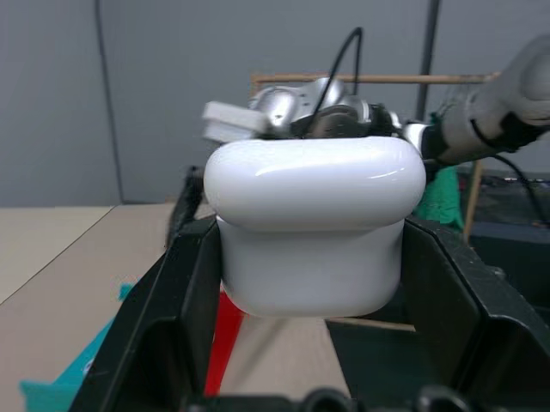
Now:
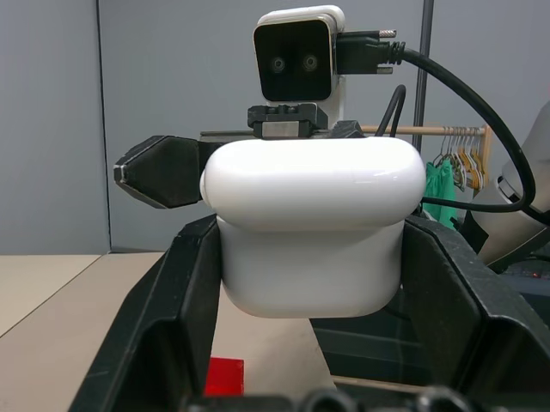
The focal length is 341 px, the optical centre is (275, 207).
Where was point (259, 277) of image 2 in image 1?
moved
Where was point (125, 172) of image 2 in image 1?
moved
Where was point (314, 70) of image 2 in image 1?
moved
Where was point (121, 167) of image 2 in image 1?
moved
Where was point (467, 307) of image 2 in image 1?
on the gripper
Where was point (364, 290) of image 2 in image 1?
moved
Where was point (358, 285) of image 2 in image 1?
moved
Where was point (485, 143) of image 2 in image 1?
hidden
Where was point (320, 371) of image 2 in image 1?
hidden
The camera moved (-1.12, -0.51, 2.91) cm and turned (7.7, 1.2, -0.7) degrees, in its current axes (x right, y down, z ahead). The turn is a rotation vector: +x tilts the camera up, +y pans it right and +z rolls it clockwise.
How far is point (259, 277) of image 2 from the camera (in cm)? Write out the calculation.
Match in image 1: it moved, so can't triangulate
Estimated depth ≈ 9.1 cm
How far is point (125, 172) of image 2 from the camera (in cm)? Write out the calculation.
Match in image 1: it moved, so can't triangulate
Estimated depth ≈ 10.5 cm
